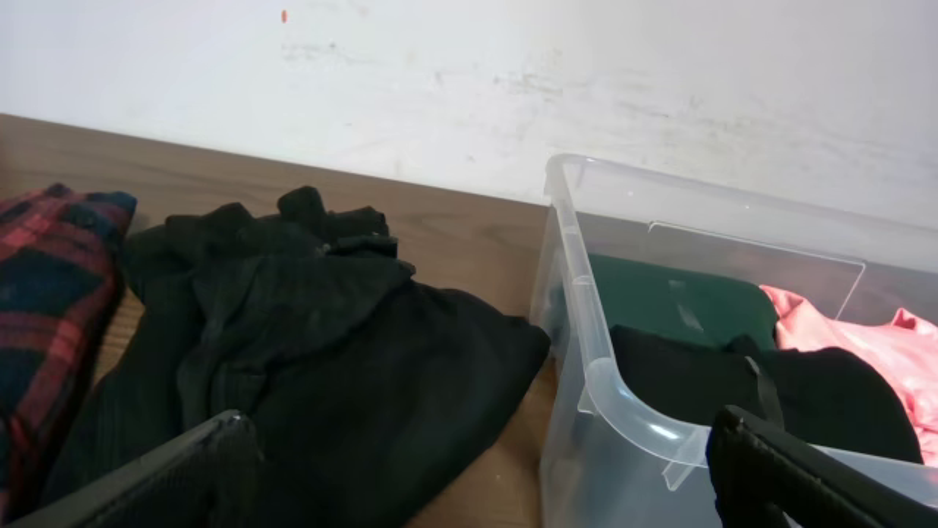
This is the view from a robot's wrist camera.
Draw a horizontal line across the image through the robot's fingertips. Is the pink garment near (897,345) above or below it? above
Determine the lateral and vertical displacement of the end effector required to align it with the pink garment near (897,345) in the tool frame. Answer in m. right 0.335 metres, down 0.147 metres
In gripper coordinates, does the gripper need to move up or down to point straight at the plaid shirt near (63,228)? down
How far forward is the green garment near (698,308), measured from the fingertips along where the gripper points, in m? 0.219 metres
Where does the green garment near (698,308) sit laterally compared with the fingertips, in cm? right 16.1 centimetres
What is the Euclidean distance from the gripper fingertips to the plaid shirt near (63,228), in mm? 362 millimetres
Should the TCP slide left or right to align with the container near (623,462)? right
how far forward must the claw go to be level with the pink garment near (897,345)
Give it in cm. 23.5 centimetres
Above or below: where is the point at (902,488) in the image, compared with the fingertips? below
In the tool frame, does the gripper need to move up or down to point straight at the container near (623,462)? down
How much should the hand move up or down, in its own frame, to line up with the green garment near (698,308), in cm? down 10.4 centimetres
